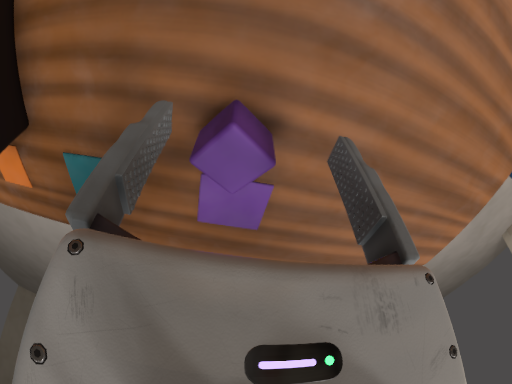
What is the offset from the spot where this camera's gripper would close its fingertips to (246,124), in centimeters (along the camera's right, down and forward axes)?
(-0.7, -1.3, 2.9)

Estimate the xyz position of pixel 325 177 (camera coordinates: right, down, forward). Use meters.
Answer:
(0.077, -0.016, 0.251)

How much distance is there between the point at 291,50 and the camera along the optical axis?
0.16 m

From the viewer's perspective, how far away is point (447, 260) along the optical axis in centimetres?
222.7

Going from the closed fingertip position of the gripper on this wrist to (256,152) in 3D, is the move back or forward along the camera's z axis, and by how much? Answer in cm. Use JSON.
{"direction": "forward", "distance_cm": 2.8}

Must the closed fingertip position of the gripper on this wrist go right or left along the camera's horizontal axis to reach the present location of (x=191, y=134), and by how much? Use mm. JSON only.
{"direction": "left", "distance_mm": 61}

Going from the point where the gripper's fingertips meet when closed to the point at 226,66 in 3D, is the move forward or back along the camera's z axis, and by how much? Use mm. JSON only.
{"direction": "forward", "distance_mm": 29}

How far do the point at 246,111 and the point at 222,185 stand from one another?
0.211 feet

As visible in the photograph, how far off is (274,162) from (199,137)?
6.8 centimetres

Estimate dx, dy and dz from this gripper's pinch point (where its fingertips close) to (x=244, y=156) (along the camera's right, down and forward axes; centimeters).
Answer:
(-0.9, 1.1, 3.0)

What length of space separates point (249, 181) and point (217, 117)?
6.1 centimetres

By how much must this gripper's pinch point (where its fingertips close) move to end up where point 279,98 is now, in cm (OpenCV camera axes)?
(2.0, -4.3, 4.9)

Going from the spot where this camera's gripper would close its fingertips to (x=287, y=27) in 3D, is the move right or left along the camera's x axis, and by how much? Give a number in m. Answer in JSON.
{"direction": "right", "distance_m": 0.024}

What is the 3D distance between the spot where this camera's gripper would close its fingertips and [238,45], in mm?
80

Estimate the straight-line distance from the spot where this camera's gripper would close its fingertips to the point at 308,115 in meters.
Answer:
0.08

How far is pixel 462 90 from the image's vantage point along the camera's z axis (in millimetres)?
167

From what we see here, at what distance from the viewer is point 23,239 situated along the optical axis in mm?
1872

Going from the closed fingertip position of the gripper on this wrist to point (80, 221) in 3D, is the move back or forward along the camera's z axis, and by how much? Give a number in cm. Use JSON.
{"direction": "back", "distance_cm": 8.5}

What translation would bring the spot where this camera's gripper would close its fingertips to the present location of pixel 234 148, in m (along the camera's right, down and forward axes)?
(-0.016, 0.006, 0.025)

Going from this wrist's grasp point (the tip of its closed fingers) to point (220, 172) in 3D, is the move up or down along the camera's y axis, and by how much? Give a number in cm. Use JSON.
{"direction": "down", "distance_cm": 2.2}
